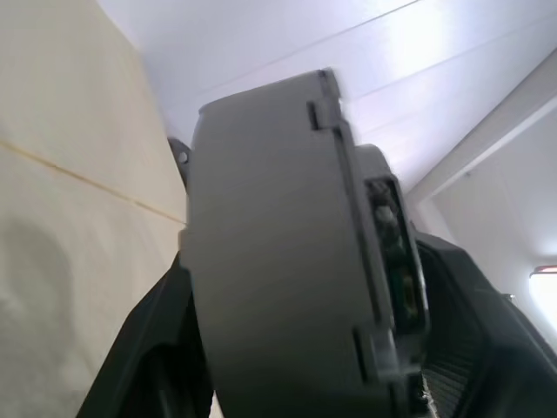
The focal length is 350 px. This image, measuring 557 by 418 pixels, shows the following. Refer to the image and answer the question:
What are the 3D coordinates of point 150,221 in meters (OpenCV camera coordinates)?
(-0.137, 0.010, 0.363)

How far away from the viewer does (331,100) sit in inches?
2.61

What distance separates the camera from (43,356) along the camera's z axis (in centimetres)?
15.8

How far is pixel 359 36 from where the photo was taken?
857mm

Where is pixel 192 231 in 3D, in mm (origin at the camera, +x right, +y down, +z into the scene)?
(-15, 3, 61)

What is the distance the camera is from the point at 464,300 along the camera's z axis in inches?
2.47

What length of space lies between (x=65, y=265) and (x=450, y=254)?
0.209m

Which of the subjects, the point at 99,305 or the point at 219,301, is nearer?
the point at 219,301

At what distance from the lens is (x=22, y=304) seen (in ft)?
0.523

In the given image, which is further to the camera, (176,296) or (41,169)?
(41,169)

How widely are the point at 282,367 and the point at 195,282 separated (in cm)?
2.1

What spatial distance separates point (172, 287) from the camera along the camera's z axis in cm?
7.1

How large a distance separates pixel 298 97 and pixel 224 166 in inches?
0.82

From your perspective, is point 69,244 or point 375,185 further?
point 69,244

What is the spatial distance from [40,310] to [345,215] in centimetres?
17.7

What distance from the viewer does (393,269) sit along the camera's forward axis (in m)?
0.064

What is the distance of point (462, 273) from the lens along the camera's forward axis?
0.220ft

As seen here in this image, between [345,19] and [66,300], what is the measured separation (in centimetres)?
88.5

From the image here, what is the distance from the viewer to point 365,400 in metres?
0.057

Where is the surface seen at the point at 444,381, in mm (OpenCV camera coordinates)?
(33, 33, 66)

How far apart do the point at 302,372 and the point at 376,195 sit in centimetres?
3.6
